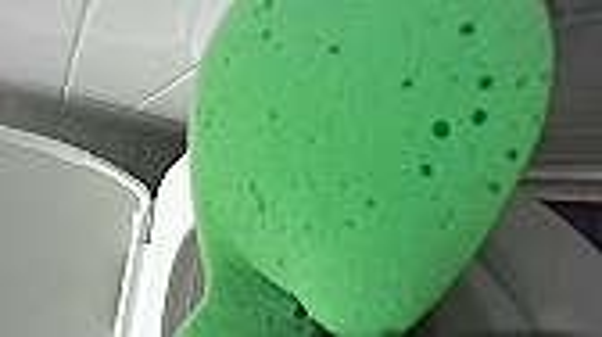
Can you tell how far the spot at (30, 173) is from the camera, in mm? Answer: 428 mm
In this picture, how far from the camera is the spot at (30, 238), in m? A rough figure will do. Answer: 0.42 m
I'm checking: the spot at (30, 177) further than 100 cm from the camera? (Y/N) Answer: N
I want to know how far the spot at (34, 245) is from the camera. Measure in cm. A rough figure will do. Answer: 42 cm
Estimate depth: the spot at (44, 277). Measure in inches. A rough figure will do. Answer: 16 in
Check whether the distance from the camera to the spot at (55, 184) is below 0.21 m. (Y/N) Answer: N
